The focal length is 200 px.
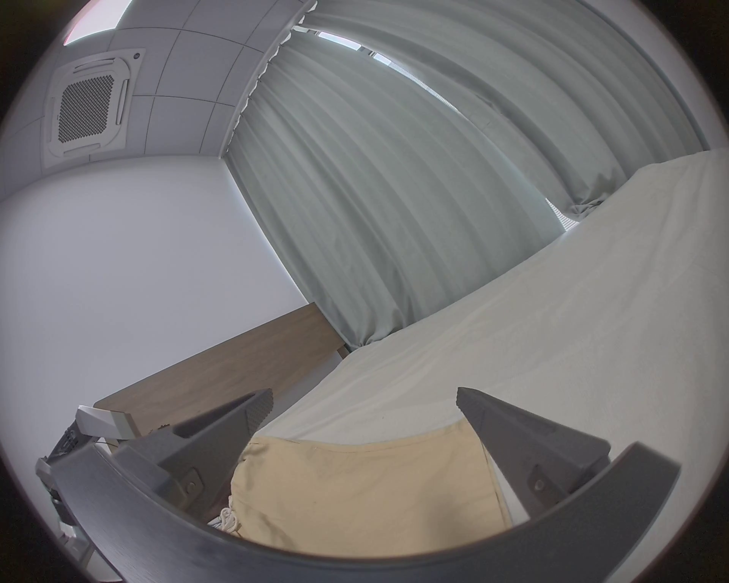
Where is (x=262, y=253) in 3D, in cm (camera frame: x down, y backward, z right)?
(-31.1, -146.9, -82.2)

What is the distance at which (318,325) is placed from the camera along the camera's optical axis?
136.2 centimetres

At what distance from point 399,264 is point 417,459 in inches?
36.62

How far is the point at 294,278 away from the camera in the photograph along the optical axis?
148.2 centimetres

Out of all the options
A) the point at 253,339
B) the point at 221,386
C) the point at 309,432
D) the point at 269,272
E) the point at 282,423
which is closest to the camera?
the point at 309,432

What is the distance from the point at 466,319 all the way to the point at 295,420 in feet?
2.361

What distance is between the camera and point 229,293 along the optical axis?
1.138 meters

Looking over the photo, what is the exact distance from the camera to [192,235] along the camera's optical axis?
1129 millimetres

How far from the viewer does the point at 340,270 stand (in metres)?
1.268

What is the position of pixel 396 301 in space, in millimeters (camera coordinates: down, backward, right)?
(50, -1106, 183)

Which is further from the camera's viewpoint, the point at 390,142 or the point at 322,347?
the point at 322,347

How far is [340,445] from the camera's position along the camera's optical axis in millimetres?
348

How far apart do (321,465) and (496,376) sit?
36.1cm

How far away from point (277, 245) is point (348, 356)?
1001 mm

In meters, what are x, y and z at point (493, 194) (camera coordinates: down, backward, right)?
(-0.423, -0.702, 0.559)

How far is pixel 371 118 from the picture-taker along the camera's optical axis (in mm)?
852

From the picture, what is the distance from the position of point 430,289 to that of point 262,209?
4.751ft

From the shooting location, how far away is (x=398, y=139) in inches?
32.47

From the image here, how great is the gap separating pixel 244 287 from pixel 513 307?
1453mm

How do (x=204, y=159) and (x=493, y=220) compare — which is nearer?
(x=493, y=220)

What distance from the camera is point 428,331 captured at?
766 millimetres

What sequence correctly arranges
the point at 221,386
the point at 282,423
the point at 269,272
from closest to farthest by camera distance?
the point at 282,423 < the point at 221,386 < the point at 269,272
